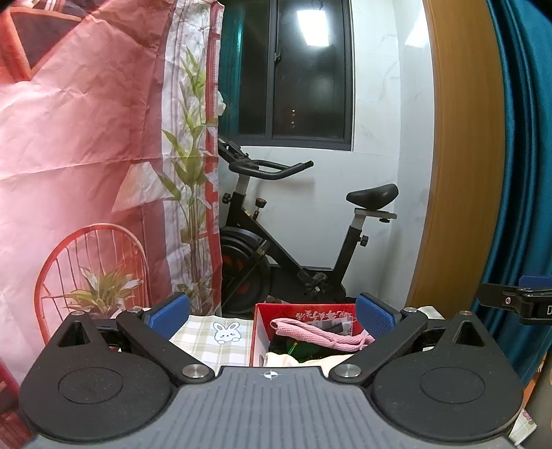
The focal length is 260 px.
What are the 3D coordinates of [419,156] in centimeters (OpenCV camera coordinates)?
(67.1, -35.5, 101.0)

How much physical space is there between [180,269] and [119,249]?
1.117 feet

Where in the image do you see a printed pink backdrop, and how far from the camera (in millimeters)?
(86, 138), 443 millimeters

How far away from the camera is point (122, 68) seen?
47.9 cm

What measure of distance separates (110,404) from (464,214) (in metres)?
0.999

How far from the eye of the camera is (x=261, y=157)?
1470 millimetres

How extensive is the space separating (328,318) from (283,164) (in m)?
1.052

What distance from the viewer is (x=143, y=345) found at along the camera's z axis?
0.070 meters

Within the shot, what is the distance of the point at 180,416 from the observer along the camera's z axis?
0.139 feet

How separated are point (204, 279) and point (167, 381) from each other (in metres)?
1.099

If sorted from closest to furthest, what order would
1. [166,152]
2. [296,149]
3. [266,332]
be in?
[266,332] < [166,152] < [296,149]

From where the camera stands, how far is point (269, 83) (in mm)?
1432

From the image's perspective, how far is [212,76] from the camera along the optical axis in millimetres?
928

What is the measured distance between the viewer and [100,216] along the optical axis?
529mm

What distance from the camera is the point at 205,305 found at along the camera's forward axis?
43.93 inches

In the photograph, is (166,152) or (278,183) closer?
(166,152)

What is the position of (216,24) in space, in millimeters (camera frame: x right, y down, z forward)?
(-250, -939, 855)

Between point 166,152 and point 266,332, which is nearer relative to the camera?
point 266,332
